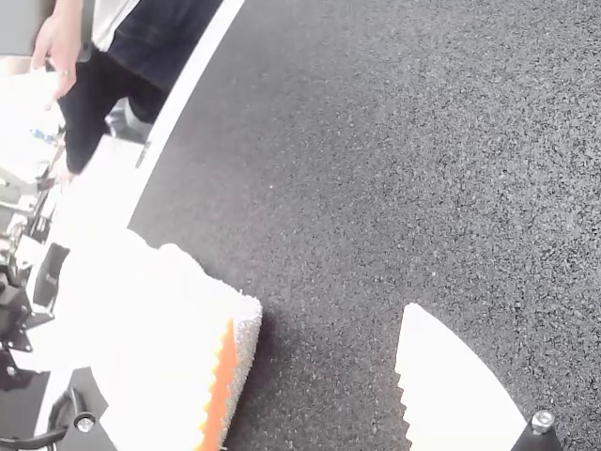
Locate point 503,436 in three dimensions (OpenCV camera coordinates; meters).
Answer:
(0.039, 0.040, 0.088)

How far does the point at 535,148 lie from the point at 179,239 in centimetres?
33.0

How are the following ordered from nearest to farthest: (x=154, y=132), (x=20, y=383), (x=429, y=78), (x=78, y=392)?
1. (x=429, y=78)
2. (x=20, y=383)
3. (x=78, y=392)
4. (x=154, y=132)

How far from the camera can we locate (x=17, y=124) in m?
3.223

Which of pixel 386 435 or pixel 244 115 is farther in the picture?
pixel 244 115

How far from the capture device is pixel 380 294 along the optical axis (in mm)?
221

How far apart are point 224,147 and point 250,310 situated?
202 mm

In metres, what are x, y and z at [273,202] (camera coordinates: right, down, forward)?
(-0.021, -0.021, 0.328)

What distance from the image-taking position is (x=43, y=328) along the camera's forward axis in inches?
11.23

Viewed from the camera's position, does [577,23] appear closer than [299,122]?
Yes

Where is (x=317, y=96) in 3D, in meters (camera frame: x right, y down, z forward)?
(0.007, -0.093, 0.337)

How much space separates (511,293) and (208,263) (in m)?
0.249

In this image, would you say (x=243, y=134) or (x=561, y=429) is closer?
(x=561, y=429)

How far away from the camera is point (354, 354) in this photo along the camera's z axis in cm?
21.9

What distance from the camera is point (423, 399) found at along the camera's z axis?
10.9cm

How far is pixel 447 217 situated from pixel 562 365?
0.280 feet

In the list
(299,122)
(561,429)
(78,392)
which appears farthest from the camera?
(78,392)

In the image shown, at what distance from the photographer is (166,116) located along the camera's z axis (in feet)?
2.319

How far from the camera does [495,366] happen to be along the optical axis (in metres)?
0.161

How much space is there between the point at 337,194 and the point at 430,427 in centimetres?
18.5

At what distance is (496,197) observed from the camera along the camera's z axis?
0.619 ft

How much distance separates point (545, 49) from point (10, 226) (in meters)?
2.795

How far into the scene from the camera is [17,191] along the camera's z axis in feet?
10.000
